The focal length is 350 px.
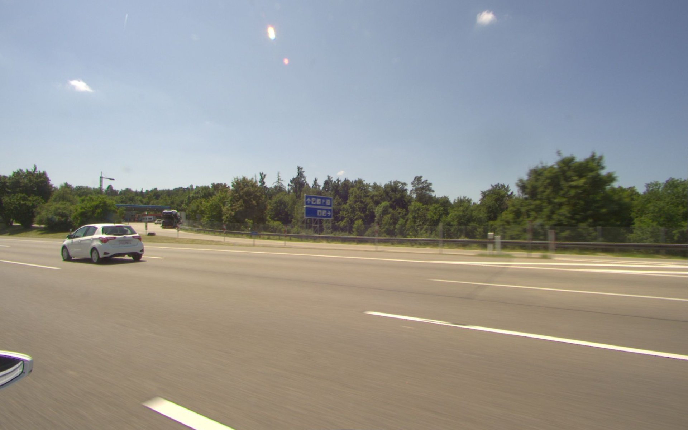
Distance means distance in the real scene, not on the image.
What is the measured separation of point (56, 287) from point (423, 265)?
10.2 m

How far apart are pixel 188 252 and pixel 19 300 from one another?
36.2 feet

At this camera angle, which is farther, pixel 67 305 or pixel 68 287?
pixel 68 287

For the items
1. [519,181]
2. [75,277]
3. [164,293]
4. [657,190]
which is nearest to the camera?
[164,293]

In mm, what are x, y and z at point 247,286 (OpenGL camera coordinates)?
(-2301, -1487, -8353)

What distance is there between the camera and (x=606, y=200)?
23.5 metres

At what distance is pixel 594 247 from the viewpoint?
20944 mm

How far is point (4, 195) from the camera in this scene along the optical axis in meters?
64.1

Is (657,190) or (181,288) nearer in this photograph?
(181,288)

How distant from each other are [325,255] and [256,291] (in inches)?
324

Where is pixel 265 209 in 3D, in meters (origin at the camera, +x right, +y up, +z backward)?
(-13.01, 1.90, -57.94)

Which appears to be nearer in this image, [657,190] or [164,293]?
[164,293]

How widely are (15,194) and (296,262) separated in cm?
7052

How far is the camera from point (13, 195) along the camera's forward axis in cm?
5860

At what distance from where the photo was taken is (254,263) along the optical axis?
13.0m

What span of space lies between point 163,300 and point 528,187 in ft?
88.5

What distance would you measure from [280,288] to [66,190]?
71040 mm

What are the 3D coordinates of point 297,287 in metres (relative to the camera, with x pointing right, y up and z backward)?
(-1.08, -1.47, -8.20)

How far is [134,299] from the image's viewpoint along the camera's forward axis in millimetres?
7024

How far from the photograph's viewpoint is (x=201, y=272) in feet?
35.1

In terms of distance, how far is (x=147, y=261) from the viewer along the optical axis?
13871mm

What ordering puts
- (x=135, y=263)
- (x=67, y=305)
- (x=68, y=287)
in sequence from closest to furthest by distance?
(x=67, y=305) → (x=68, y=287) → (x=135, y=263)

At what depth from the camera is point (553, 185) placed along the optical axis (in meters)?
24.9
